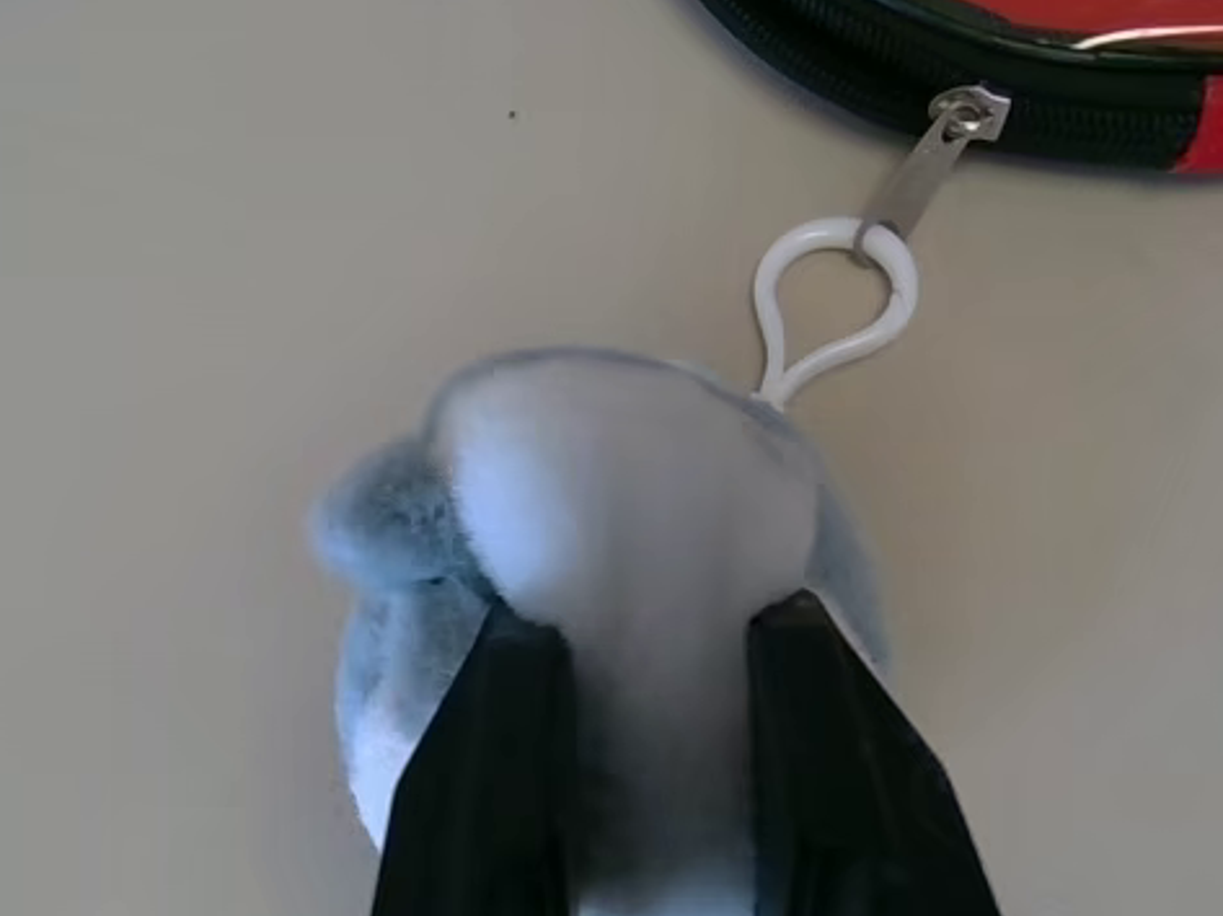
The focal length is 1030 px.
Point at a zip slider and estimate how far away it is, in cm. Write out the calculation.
Position in the image: (970, 115)
Endpoints: (856, 240), (991, 90)
Size in pixels = √((991 − 856)² + (240 − 90)²) = 202 px
Physical size ≈ 3.2 cm
Depth = focal length × physical size / size in pixels = 1030 × 3.2 / 202 = 16.3 cm
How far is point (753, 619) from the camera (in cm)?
11.3
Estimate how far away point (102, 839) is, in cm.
17.0
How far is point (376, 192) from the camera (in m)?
0.192
